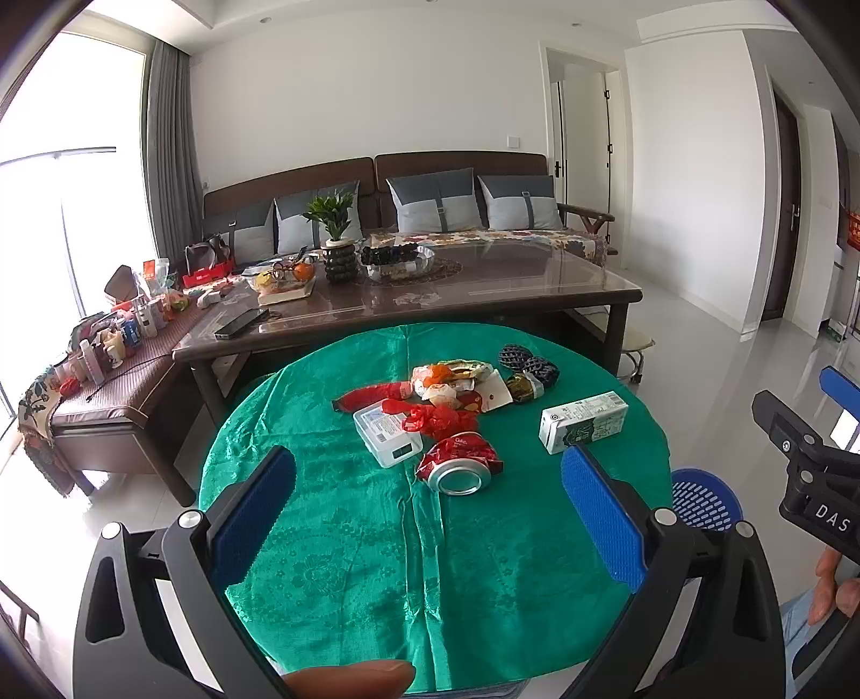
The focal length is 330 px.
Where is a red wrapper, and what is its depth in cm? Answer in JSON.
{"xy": [365, 397], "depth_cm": 46.9}
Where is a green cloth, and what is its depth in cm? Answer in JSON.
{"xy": [491, 586], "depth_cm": 24.3}
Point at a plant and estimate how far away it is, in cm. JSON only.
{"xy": [329, 209], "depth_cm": 83.4}
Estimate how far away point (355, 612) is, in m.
0.224
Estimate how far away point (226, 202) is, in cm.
181.4
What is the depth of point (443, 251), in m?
1.222
